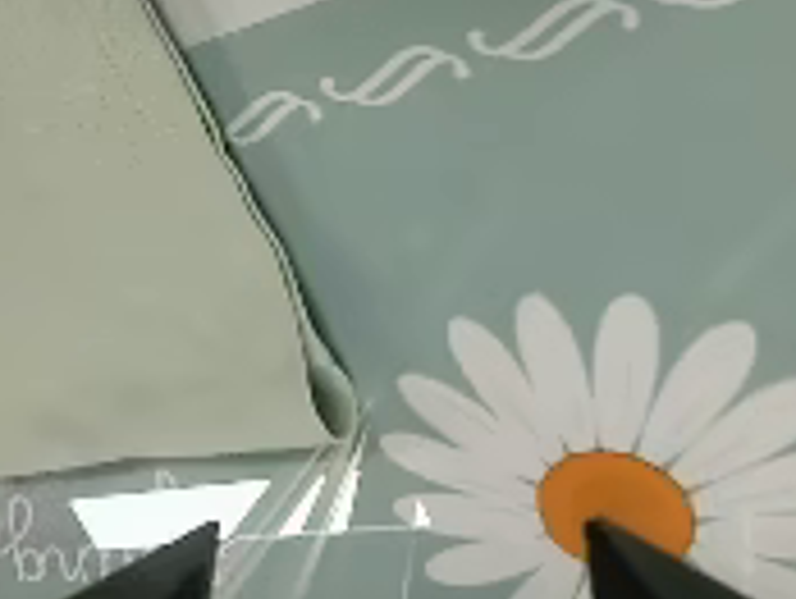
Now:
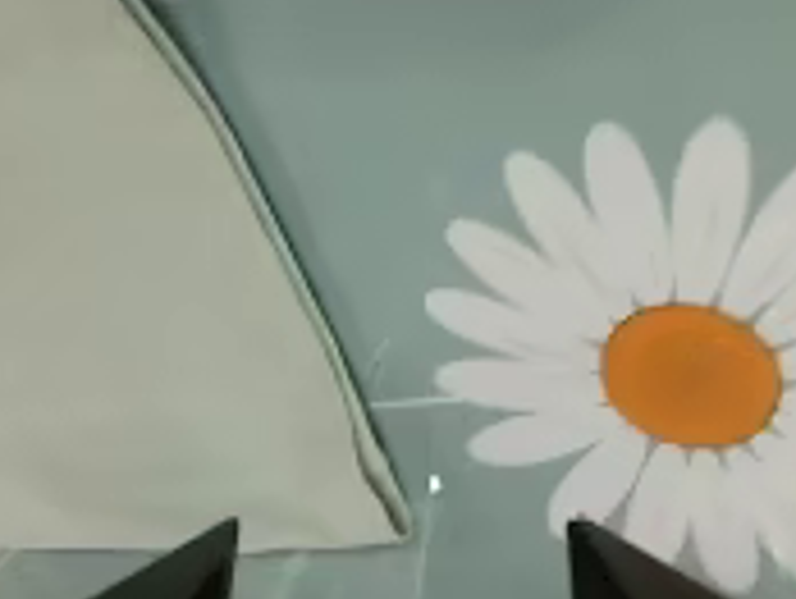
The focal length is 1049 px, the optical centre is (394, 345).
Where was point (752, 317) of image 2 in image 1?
[667, 464]
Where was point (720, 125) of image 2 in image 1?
[633, 299]
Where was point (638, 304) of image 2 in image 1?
[568, 450]
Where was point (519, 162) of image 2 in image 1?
[460, 325]
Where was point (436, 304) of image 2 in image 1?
[396, 445]
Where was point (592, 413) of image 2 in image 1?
[532, 543]
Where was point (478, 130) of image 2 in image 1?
[423, 299]
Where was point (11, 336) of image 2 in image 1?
[3, 461]
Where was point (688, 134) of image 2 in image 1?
[604, 310]
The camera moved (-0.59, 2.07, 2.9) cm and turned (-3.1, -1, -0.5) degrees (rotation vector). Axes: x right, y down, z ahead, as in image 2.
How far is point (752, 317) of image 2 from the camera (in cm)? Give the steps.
Match in image 1: (667, 464)
Lens distortion: small
Corrected for the turn = (667, 464) rotated by (3.1, 1, 0.5) degrees = (684, 410)
Shift in y = 410 - 317 = 93 px
Pixels from centre = 410 - 345 = 65 px
Depth = (focal length · move down - pixels from centre · move ahead) / shift = (1049 · 2.07 - 65 · 2.9) / 93 = (2171.43 - 188.5) / 93 = 1982.93 / 93 = 21.3 cm
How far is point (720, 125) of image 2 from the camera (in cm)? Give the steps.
Match in image 1: (633, 299)
Lens distortion: small
Corrected for the turn = (633, 299) rotated by (3.1, 1, 0.5) degrees = (654, 244)
Shift in y = 244 - 125 = 119 px
Pixels from centre = 244 - 345 = -101 px
Depth = (focal length · move down - pixels from centre · move ahead) / shift = (1049 · 2.07 - (-101) · 2.9) / 119 = (2171.43 - (-292.9)) / 119 = 2464.33 / 119 = 20.7 cm
